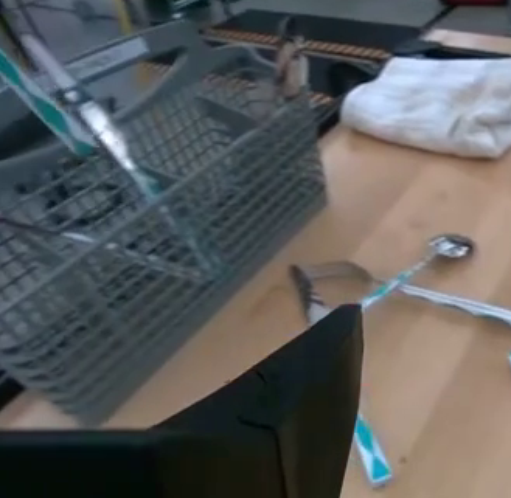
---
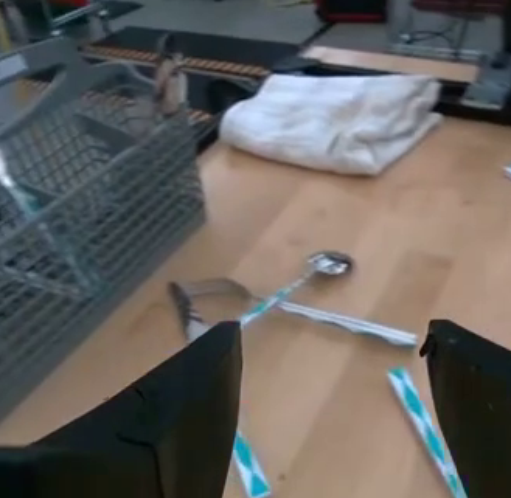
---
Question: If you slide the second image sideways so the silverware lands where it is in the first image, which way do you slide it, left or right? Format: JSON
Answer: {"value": "right"}

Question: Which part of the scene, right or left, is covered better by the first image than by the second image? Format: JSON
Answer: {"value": "left"}

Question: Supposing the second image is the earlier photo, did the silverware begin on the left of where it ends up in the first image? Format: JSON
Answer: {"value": "yes"}

